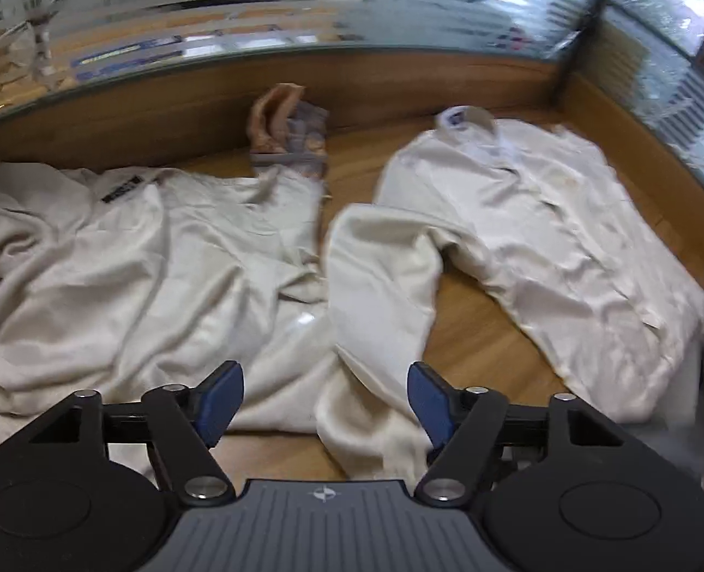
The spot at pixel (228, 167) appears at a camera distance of 50.9 cm.
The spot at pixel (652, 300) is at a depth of 54.2 cm.
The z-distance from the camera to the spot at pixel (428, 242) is 46.3 cm.
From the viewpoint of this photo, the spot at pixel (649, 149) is 72.1 cm away.
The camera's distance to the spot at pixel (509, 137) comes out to 71.9 cm.
